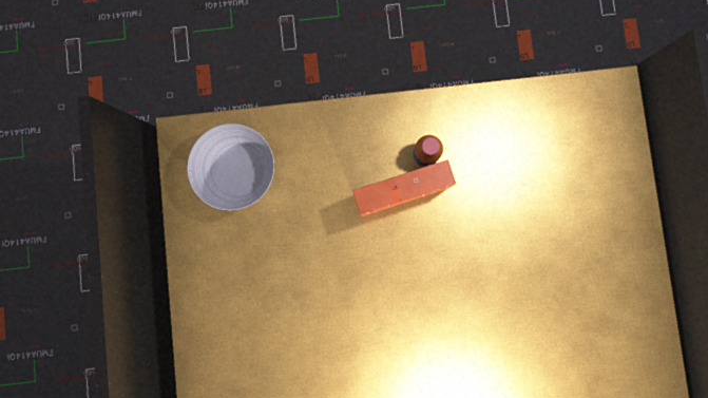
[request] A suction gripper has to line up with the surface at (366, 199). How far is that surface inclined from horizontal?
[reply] 0°
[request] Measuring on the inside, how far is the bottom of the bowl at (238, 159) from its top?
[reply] 71 mm
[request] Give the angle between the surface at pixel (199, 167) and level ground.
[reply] 67°
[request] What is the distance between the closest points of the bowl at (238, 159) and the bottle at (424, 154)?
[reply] 258 mm
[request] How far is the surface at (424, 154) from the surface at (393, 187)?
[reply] 89 mm
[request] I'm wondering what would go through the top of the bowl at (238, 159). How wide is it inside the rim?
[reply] 157 mm
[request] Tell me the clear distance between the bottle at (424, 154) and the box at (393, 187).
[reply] 6 mm
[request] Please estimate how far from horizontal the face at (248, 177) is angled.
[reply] 0°
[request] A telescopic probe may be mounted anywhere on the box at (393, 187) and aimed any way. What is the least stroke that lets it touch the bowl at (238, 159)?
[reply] 150 mm
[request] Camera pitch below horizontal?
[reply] 86°
